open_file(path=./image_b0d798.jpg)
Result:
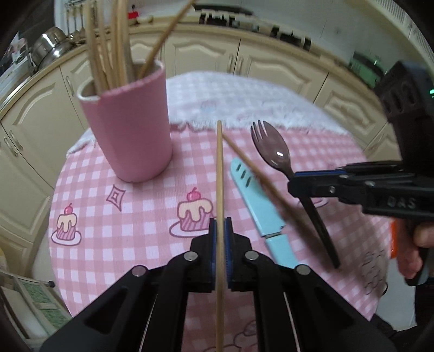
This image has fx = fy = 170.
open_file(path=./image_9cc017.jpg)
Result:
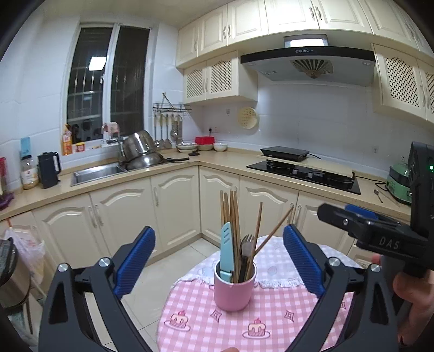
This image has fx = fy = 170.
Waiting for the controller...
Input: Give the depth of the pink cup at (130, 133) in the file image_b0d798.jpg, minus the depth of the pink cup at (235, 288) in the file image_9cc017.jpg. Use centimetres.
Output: -13.1 centimeters
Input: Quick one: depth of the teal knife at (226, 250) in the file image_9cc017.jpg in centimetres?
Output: 30.3 centimeters
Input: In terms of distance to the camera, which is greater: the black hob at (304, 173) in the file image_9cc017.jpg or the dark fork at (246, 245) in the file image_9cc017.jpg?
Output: the black hob
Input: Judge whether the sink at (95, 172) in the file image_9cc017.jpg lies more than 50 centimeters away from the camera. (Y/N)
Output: Y
